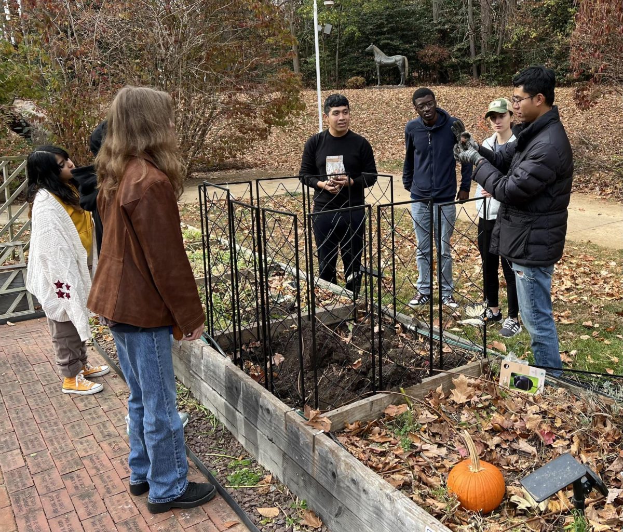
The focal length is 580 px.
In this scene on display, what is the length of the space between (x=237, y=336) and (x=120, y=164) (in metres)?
2.11

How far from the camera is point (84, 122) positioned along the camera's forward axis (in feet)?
39.0

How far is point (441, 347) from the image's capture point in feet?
11.5

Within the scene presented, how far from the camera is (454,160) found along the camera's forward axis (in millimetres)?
5035

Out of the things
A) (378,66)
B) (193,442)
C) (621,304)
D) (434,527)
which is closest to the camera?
(434,527)

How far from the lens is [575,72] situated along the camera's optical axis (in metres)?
11.1

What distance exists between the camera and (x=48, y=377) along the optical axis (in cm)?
462

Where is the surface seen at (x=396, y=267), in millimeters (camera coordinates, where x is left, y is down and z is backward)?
(-1019, 16, -7016)

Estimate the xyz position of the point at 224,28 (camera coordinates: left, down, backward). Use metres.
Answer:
(1.96, -5.34, -13.15)

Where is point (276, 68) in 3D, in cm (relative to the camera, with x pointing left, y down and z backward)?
(91, -514, -1524)

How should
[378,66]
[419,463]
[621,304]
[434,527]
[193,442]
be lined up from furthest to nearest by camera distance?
[378,66], [621,304], [193,442], [419,463], [434,527]

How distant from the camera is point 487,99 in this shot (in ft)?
69.4

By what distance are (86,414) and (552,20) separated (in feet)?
77.1

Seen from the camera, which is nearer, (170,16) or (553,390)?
(553,390)

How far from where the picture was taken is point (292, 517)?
9.43 feet

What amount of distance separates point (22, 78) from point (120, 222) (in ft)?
36.2

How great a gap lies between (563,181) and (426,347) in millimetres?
1455

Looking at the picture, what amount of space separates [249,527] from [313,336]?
0.98 meters

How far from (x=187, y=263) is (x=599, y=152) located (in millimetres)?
12580

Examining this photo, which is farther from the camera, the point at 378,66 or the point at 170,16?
the point at 378,66

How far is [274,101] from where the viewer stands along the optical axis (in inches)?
564

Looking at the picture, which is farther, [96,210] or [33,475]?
[96,210]

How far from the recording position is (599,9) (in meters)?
9.25
